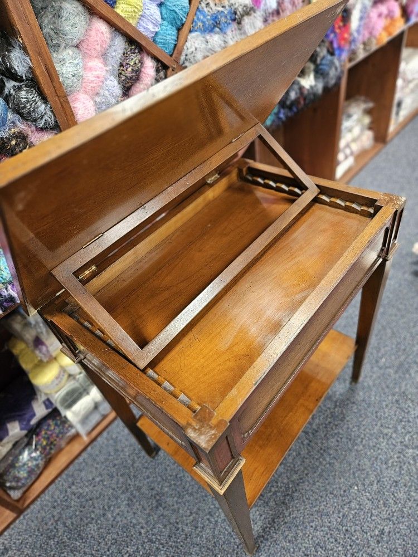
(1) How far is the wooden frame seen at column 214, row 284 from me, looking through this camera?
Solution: roughly 85.1 cm
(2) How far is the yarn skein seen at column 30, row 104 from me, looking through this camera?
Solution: roughly 82.3 cm
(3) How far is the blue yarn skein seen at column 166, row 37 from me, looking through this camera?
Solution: roughly 97.6 cm
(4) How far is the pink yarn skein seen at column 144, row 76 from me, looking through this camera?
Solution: roughly 96.2 cm
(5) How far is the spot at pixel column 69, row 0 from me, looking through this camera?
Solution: roughly 81.5 cm
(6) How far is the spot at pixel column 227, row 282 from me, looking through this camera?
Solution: roughly 85.4 cm
